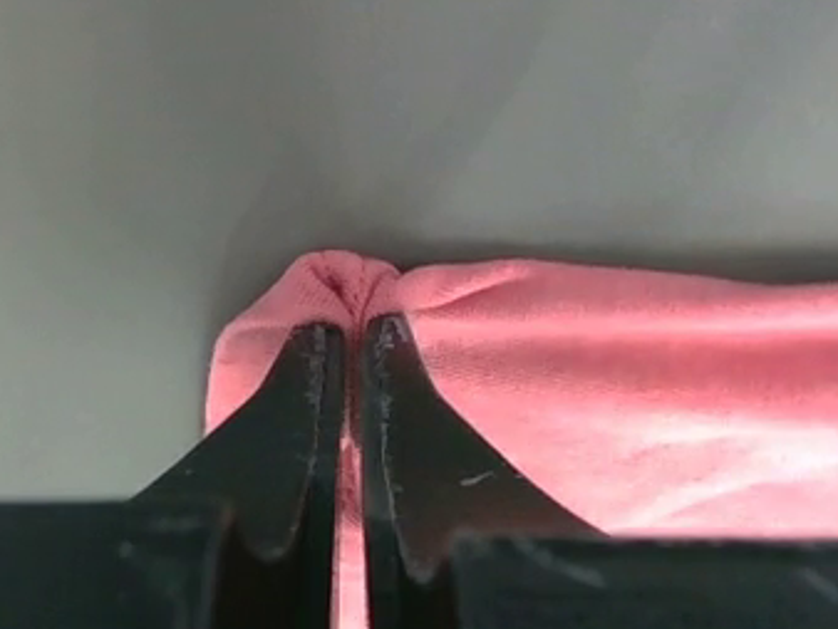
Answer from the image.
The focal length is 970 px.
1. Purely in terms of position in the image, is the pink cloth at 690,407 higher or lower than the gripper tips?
lower
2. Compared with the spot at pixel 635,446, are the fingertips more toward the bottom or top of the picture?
top
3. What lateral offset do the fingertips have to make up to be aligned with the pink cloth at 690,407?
0.053 m to the right
